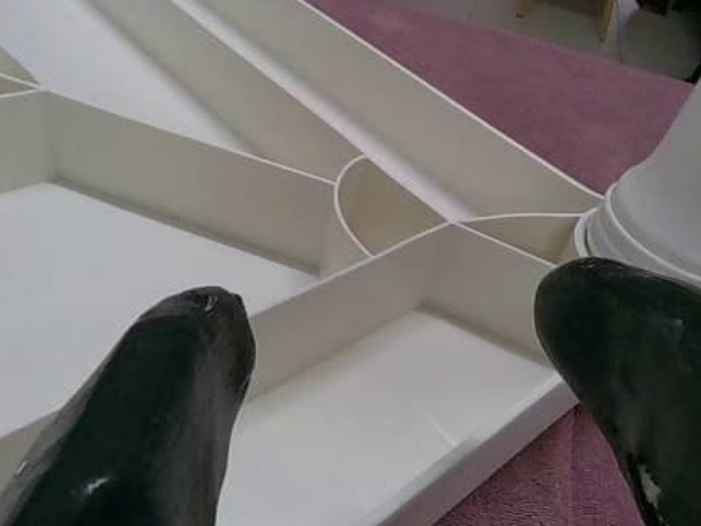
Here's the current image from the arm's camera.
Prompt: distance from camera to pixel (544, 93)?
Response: about 383 mm

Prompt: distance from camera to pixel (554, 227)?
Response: about 212 mm

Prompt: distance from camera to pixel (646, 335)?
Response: about 77 mm

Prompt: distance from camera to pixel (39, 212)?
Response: about 225 mm

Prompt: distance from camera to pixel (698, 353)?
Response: about 70 mm

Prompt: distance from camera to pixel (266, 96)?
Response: about 264 mm

